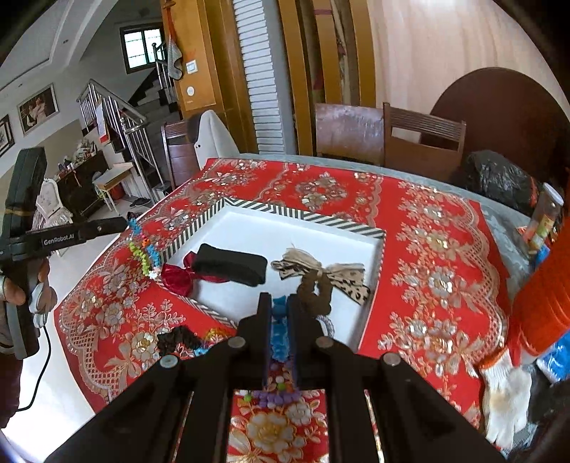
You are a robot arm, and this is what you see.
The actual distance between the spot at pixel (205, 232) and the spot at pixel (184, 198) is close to 8.5 inches.
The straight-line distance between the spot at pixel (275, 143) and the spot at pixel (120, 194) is 106.6 inches.
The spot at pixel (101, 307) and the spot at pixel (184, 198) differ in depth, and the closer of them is the spot at pixel (101, 307).
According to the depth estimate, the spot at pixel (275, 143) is 47.1 inches from the camera.
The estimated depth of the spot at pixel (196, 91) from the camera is 40.7 inches.
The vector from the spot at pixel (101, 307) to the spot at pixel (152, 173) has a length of 89.5 inches.
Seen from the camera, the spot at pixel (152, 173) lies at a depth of 82.6 inches.
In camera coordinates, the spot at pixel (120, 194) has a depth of 102.4 inches.
